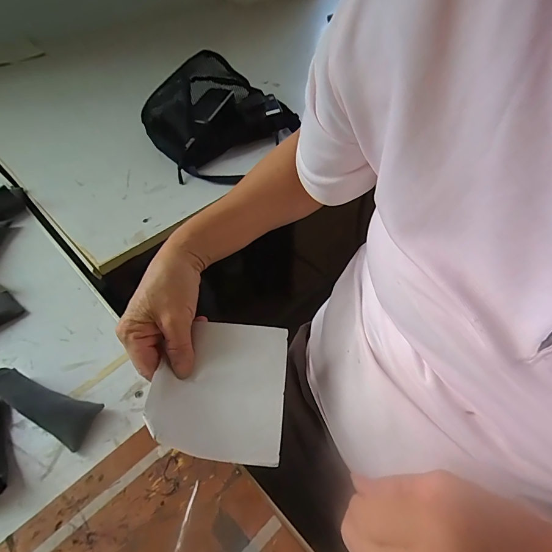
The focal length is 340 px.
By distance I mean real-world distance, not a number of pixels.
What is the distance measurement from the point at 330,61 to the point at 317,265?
76.2 centimetres

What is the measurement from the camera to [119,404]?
1.096 ft

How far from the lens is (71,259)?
451 millimetres

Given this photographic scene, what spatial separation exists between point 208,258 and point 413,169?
0.205m

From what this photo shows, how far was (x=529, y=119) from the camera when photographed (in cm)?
14.8

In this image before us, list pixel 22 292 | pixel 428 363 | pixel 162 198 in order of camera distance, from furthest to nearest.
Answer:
1. pixel 162 198
2. pixel 22 292
3. pixel 428 363

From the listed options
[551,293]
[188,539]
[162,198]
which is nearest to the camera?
[551,293]

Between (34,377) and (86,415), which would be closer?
(86,415)

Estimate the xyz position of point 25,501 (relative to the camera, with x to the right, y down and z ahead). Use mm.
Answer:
(-208, 187, 283)

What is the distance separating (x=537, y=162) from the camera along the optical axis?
152 mm

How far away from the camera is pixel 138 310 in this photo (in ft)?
0.907

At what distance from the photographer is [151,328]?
0.929 feet

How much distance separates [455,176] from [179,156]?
486mm

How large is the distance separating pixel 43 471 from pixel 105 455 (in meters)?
0.051

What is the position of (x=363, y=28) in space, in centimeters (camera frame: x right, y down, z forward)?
(4.5, -12.8, 17.7)

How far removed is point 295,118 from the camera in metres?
0.637

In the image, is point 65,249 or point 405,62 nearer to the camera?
point 405,62

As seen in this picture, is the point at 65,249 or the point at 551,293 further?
the point at 65,249

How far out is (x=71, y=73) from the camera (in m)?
0.955

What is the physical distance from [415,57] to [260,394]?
0.841ft

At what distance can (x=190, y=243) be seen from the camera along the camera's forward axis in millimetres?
300

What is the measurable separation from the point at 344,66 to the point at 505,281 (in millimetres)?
143

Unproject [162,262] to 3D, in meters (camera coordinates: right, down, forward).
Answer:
(-0.096, -0.011, 0.289)
